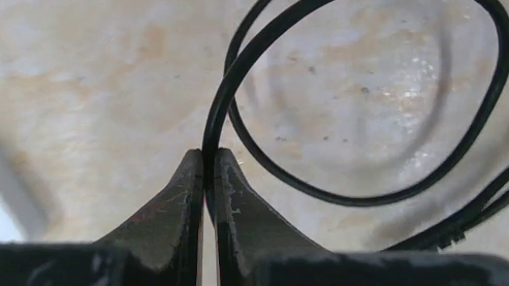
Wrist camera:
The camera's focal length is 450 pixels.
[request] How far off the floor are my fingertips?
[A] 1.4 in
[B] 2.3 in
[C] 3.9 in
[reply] C
